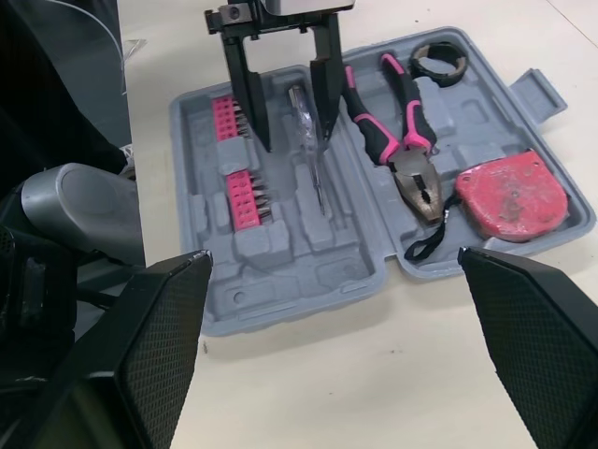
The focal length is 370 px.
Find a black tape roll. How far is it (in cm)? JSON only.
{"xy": [447, 51], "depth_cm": 30.0}
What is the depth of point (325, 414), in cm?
19.7
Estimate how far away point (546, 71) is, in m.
0.296
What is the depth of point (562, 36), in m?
0.314
